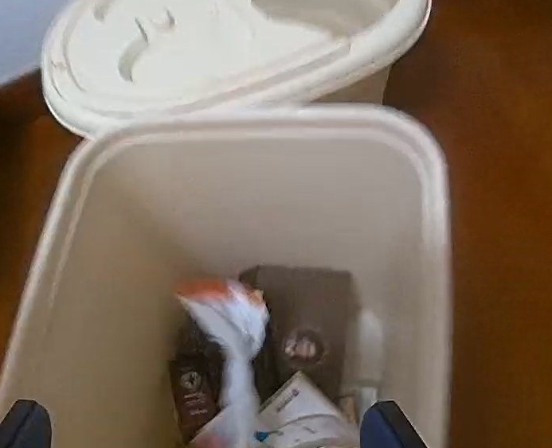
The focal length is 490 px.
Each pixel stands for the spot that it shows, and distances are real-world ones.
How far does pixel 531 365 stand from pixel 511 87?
1.194ft

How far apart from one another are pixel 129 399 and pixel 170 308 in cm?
7.9

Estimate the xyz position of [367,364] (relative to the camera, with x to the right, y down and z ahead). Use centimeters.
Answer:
(7.2, 10.5, 36.0)

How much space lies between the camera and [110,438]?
258mm

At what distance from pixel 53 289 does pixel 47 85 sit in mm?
254

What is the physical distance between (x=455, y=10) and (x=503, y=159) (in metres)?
0.284

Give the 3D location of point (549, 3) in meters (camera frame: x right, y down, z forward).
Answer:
(0.460, -0.367, 0.660)

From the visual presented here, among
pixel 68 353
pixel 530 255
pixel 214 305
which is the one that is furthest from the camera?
pixel 530 255

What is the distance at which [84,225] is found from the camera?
0.806 feet

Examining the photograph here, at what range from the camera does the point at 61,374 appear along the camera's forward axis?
0.219 m

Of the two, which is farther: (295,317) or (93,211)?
(295,317)

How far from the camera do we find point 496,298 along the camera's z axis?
447 mm

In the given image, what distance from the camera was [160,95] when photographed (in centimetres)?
36.0

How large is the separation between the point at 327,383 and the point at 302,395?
0.025 m

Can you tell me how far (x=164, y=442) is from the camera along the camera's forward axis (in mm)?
324

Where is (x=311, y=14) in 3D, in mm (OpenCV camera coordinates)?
(45, -234, 516)

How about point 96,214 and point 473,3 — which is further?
point 473,3

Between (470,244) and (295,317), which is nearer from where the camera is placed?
(295,317)

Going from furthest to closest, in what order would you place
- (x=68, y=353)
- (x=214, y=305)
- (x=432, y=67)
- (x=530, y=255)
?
(x=432, y=67)
(x=530, y=255)
(x=214, y=305)
(x=68, y=353)

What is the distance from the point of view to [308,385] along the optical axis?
13.14 inches

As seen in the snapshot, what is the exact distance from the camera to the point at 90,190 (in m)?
0.250

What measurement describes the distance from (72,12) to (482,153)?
477mm

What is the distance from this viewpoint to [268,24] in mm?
388
